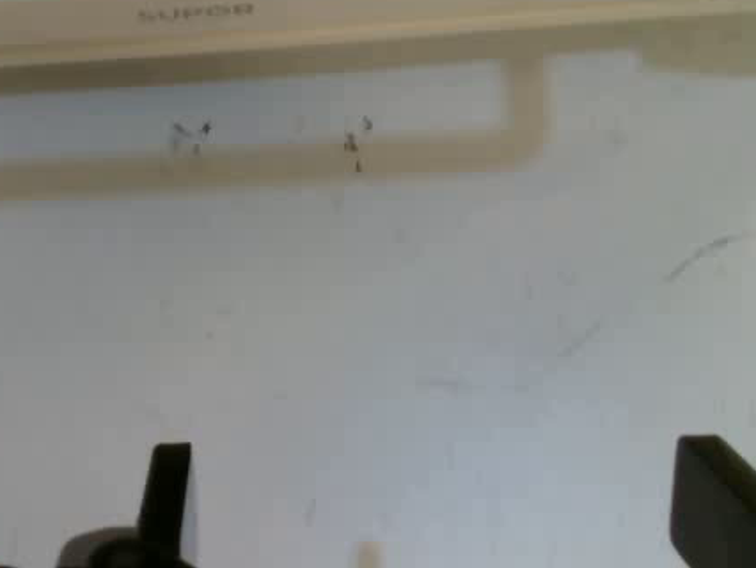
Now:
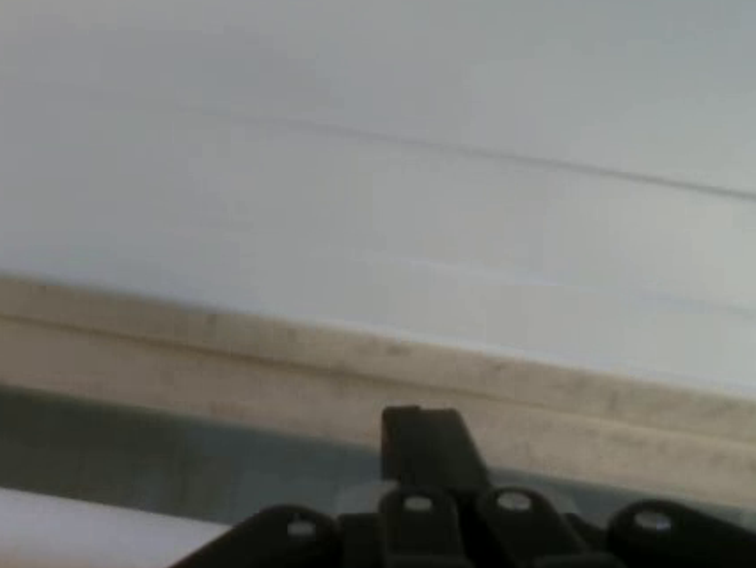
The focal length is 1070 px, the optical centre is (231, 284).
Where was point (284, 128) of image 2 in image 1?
out of view
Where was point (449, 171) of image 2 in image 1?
out of view
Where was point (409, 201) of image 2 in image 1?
out of view
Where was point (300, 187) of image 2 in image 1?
out of view
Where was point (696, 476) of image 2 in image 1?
out of view
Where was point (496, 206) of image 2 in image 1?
out of view
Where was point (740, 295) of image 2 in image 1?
out of view
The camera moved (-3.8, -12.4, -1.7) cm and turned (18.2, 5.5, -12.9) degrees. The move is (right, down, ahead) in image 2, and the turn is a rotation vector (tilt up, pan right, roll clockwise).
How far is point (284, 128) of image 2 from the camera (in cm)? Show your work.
In image 1: out of view, so can't triangulate
Estimated depth ≈ 24.7 cm
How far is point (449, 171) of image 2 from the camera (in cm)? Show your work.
In image 1: out of view, so can't triangulate
Estimated depth ≈ 24.6 cm
